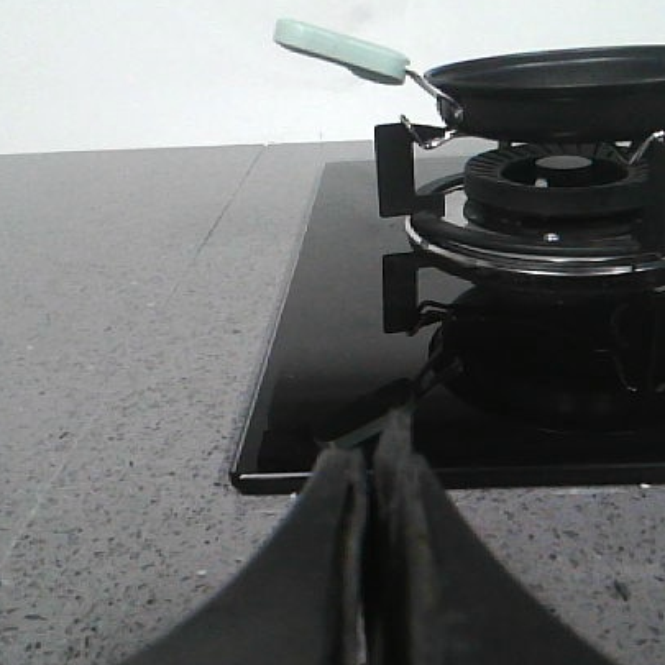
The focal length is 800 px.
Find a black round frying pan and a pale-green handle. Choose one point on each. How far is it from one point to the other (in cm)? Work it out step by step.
Black round frying pan: at (636, 100), depth ≈ 34.5 cm
Pale-green handle: at (376, 63), depth ≈ 36.8 cm
Difference across the image ≈ 11.3 cm
Depth difference = 36.8 - 34.5 = 2.3 cm
Distance = √(difference across the image² + depth difference²) = √(11.3² + 2.3²) = 11.5 cm
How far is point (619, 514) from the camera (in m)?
0.231
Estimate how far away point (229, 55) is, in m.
0.687
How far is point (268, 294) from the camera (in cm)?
39.7
